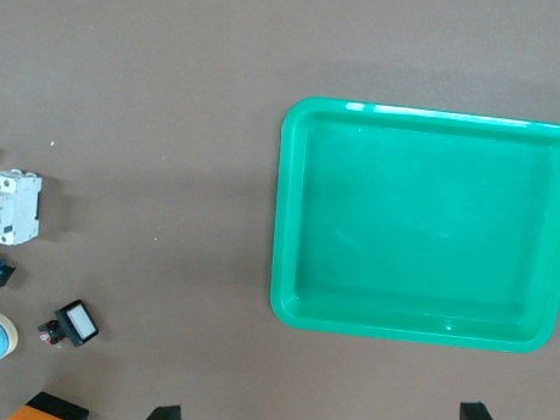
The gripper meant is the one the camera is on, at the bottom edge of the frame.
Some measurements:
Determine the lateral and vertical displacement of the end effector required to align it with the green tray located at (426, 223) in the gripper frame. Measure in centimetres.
Move the gripper 10.1 centimetres to the right and 3.5 centimetres up.
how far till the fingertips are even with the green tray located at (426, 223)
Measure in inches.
Roughly 15.4 inches ahead of the tips.
